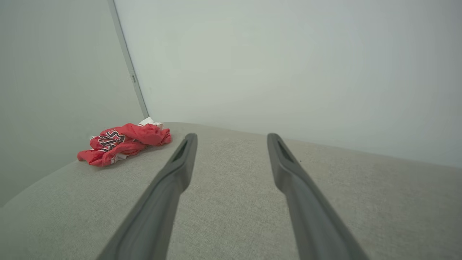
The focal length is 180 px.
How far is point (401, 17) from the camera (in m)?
0.367
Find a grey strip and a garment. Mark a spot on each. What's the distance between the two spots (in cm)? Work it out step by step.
Grey strip: at (114, 12), depth ≈ 82.7 cm
Garment: at (121, 141), depth ≈ 41.8 cm
Difference in the image plane ≈ 66.6 cm
Depth difference = 82.7 - 41.8 = 40.9 cm
Distance = √(difference in the image plane² + depth difference²) = √(66.6² + 40.9²) = 78.2 cm
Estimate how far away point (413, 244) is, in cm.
18.5
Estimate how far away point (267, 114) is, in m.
0.640
